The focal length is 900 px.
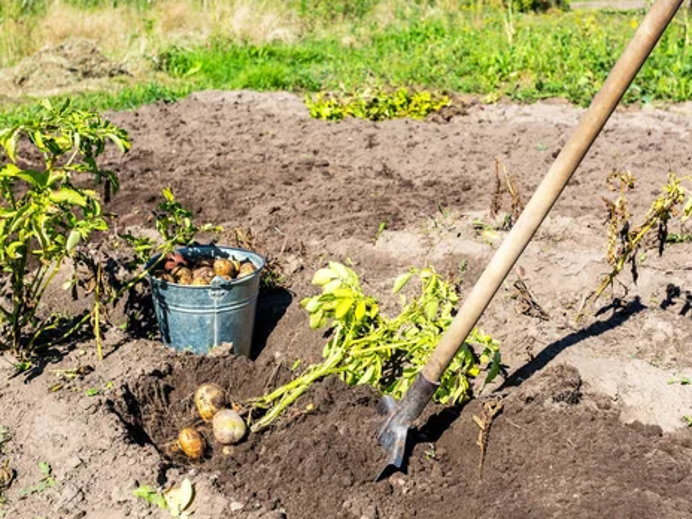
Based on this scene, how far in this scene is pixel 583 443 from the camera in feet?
9.76

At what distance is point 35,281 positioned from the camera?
3457mm

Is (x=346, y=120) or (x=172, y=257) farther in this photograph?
(x=346, y=120)

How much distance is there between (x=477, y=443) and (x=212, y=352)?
114cm

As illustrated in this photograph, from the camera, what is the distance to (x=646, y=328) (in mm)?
3604

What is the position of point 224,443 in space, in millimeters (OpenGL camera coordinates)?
(-425, -644, -3129)

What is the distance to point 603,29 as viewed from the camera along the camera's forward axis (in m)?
9.67

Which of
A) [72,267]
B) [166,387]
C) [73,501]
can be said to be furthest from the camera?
[72,267]

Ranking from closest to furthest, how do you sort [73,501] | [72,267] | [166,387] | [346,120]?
1. [73,501]
2. [166,387]
3. [72,267]
4. [346,120]

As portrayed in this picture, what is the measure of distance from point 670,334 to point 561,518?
121cm

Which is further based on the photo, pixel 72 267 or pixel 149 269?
pixel 72 267

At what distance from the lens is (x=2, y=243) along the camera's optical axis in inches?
120

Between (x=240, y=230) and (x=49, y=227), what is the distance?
1352 mm

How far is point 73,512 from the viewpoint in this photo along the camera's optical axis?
9.10ft

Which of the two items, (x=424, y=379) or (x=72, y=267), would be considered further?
(x=72, y=267)

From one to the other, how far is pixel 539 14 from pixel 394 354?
12.3 m

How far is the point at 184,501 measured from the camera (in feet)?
9.04

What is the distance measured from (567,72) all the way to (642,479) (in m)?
6.00

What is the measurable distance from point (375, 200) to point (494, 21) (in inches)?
276

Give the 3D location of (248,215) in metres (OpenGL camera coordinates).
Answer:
(-0.56, 0.25, -5.14)

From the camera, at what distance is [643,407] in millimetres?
3125

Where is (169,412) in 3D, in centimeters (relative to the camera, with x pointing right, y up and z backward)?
(-67, -58, -336)

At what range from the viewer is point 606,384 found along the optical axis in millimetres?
3232
